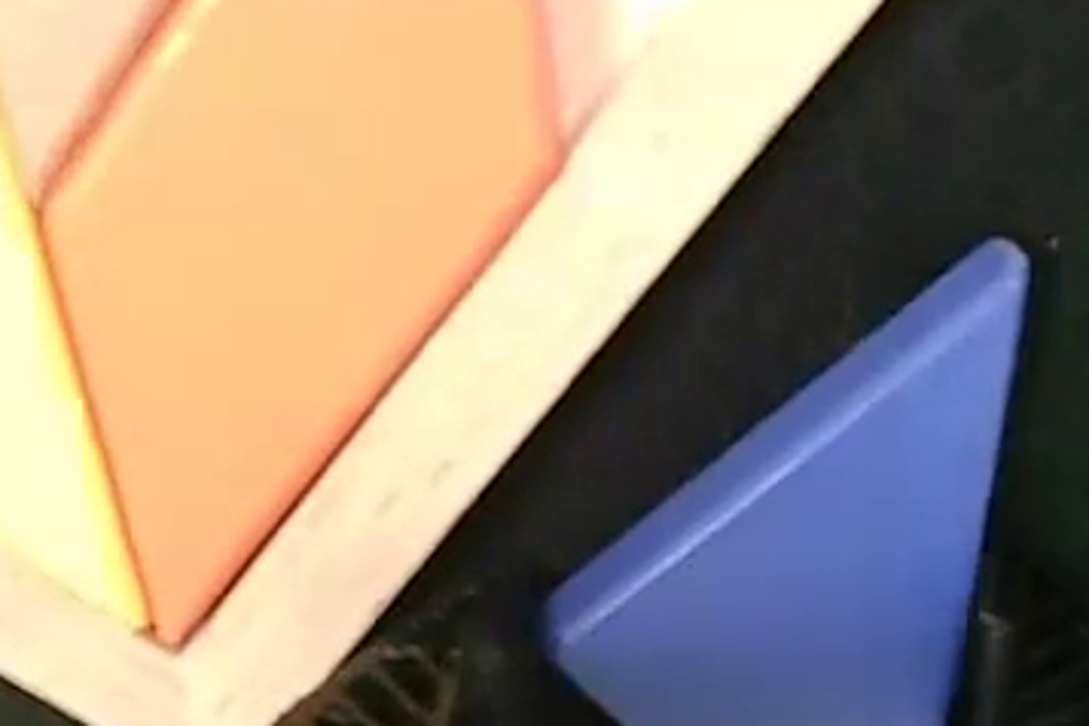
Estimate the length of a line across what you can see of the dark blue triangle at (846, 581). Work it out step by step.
Physical size ≈ 3.1 cm
Opposite edges: (616, 538), (978, 607)
Size in pixels = √((978 − 616)² + (607 − 538)²) = 369 px
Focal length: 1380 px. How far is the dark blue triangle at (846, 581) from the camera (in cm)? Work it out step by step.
Depth = focal length × physical size / size in pixels = 1380 × 3.1 / 369 = 11.6 cm
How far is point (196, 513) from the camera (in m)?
0.109
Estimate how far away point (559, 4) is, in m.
0.096
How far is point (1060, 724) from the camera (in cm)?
10.4
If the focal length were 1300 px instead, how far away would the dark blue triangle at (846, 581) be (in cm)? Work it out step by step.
Depth = focal length × physical size / size in pixels = 1300 × 3.1 / 369 = 10.9 cm
